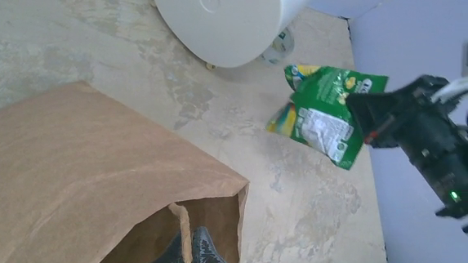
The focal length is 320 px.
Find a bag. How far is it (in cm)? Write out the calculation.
Location: (316, 118)
Edges: (308, 144), (338, 69)
Span in pixels = sqrt((338 - 308)**2 + (144 - 69)**2) = 81 px
True span ~ 12.2 cm
Distance = focal length * true span / span in pixels = 320 * 12.2 / 81 = 48.2 cm
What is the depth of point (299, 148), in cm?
72.3
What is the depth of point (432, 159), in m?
0.351
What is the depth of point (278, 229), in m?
0.658
